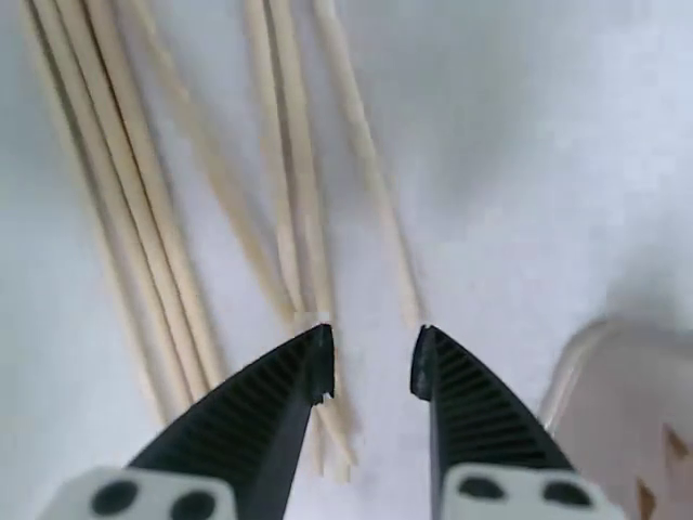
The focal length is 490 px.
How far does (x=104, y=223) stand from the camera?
14.7 cm

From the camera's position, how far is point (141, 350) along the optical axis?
0.16 metres

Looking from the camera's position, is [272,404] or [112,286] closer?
[272,404]

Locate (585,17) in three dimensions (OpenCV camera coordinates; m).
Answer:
(0.066, -0.070, 0.141)

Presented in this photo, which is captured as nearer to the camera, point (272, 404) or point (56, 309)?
point (272, 404)

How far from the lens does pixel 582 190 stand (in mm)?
158

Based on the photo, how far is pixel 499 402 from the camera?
0.10 meters

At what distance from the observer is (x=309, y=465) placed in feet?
0.60

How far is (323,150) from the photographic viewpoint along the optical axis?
146mm

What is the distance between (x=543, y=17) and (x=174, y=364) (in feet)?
0.52

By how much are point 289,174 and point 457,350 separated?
7.1 cm

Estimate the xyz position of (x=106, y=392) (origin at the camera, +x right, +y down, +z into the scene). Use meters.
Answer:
(-0.086, 0.045, 0.168)

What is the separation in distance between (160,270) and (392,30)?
0.326 ft

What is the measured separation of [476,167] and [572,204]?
0.114 ft

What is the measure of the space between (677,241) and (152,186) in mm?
171

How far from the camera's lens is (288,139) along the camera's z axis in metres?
0.14

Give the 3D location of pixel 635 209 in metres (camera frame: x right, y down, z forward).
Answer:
(0.092, -0.017, 0.162)

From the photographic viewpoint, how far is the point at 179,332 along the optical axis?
0.16 metres

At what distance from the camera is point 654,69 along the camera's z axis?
5.81 inches

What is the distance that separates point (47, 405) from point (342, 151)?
13.3 centimetres
